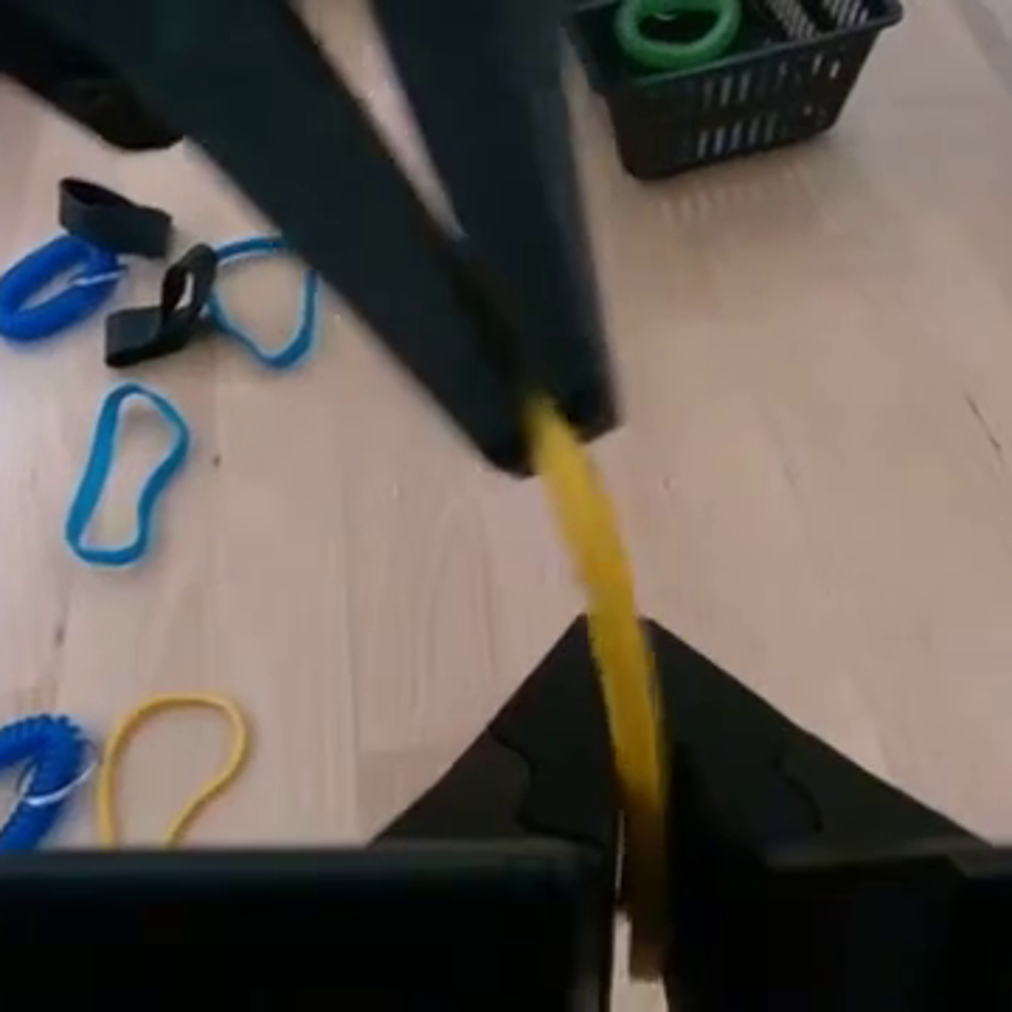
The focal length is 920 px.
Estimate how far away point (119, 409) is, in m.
0.340
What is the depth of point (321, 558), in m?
0.296
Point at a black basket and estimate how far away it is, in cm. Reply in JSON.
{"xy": [721, 111], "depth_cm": 34.0}
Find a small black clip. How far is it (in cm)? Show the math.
Pixel: (153, 333)
Edges: (107, 363), (215, 274)
Apparent size = √((215 − 107)² + (363 − 274)²) = 140 px
Physical size ≈ 5.3 cm
Depth = focal length × physical size / apparent size = 920 × 5.3 / 140 = 34.8 cm
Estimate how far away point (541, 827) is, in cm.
6.0
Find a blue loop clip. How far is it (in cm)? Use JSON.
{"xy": [102, 558], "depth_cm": 30.3}
